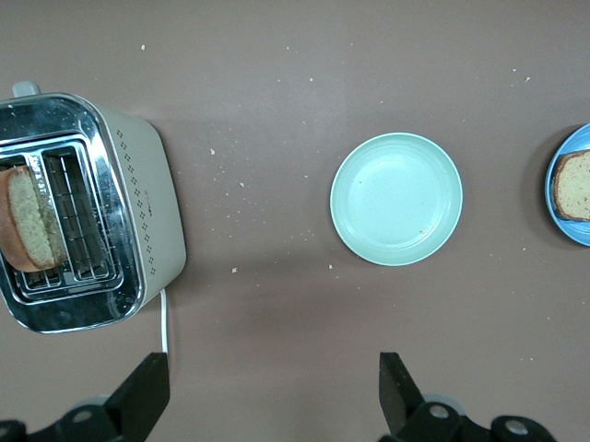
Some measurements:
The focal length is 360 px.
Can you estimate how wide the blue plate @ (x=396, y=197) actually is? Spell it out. Twenty centimetres
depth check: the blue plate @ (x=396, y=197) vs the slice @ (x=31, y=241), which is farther The blue plate
